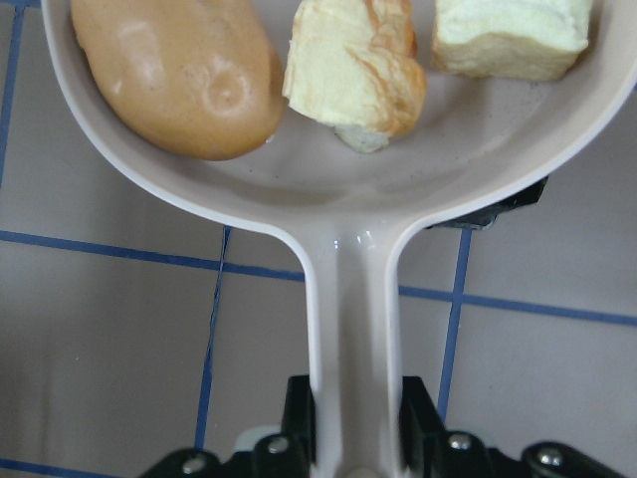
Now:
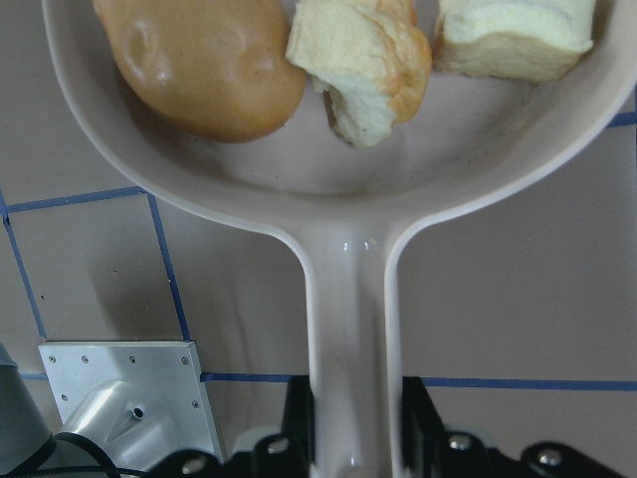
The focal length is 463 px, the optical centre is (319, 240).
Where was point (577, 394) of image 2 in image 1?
out of view
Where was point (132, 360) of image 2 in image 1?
out of view
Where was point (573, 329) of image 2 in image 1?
hidden
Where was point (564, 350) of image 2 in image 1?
hidden
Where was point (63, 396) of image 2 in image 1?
out of view
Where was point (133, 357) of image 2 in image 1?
out of view
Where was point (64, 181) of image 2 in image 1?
out of view
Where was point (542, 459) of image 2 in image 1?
on the gripper
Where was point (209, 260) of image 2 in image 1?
[56, 317]
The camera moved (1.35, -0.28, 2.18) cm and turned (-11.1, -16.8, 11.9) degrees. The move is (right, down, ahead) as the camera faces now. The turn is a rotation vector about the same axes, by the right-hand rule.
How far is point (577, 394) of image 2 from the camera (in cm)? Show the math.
Same point in image 1: out of view, so can't triangulate
Depth by eye: about 41.8 cm
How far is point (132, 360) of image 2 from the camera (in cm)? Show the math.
Same point in image 1: out of view, so can't triangulate
Depth by eye: about 55.5 cm
